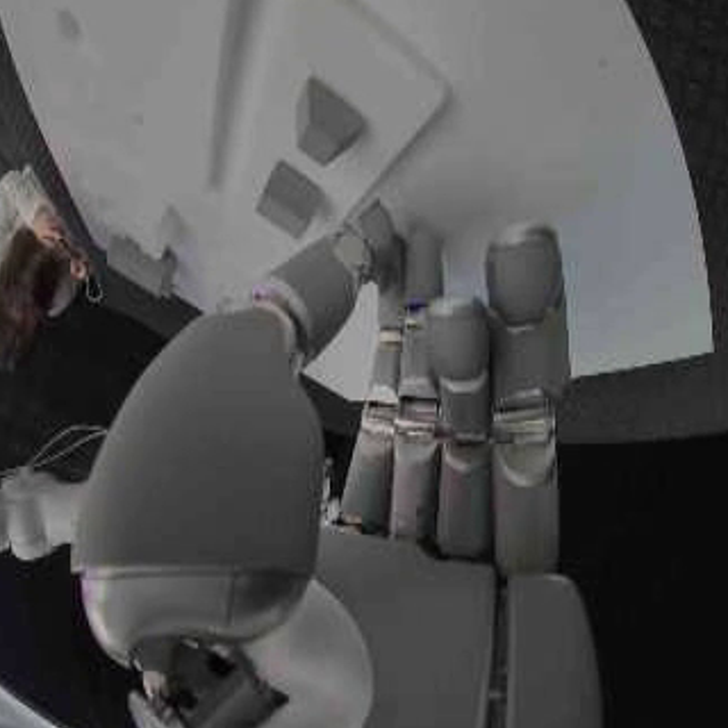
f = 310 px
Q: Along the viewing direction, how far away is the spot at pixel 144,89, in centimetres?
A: about 9.1 centimetres
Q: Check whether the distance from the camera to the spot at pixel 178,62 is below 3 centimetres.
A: no
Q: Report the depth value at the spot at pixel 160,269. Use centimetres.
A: about 22.5 centimetres
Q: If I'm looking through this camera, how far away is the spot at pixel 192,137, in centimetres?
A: about 11.1 centimetres
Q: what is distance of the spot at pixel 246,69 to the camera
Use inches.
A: about 3.5 inches
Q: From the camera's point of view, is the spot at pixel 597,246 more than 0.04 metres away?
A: yes
